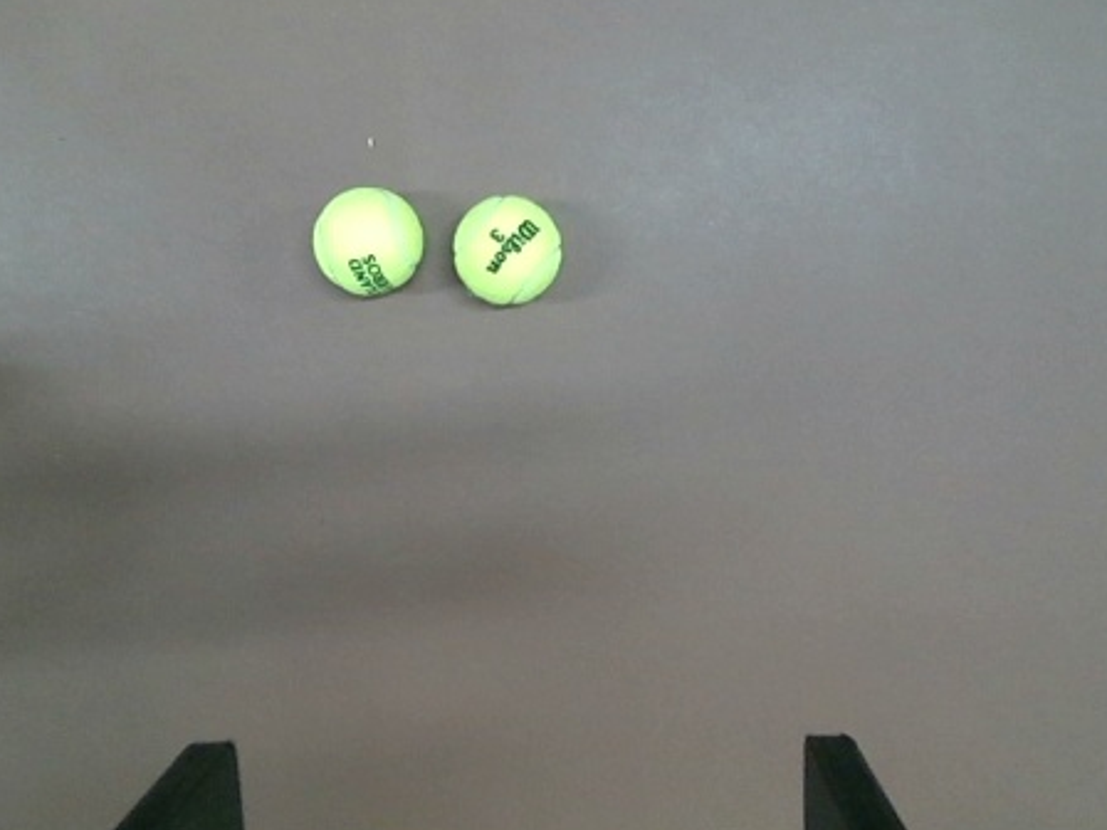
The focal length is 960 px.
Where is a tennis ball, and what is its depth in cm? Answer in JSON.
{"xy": [369, 228], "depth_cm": 58.0}
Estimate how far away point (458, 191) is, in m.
0.636
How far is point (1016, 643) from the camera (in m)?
0.671
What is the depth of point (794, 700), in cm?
68.3
